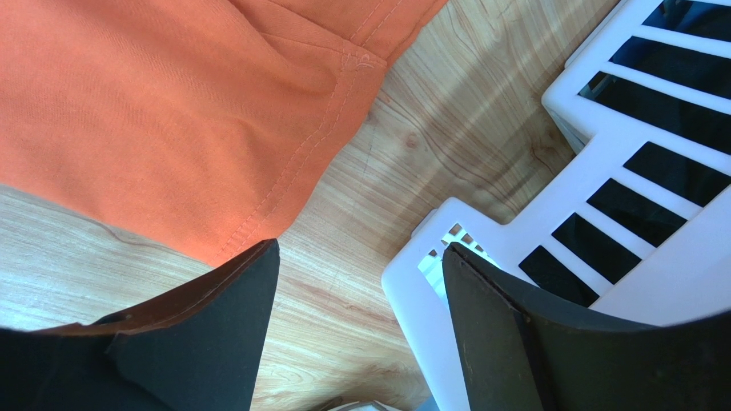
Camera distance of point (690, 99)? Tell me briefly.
Roughly 146 mm from the viewpoint.

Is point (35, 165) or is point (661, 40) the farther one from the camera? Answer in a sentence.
That would be point (661, 40).

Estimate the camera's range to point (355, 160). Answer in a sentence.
Point (355, 160) sits about 195 mm away.

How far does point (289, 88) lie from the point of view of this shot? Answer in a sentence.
It's about 156 mm away.

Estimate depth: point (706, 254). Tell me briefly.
Roughly 122 mm.

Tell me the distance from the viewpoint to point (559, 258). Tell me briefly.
Depth: 157 mm.

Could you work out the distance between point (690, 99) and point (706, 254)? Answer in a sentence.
It comes to 66 mm.

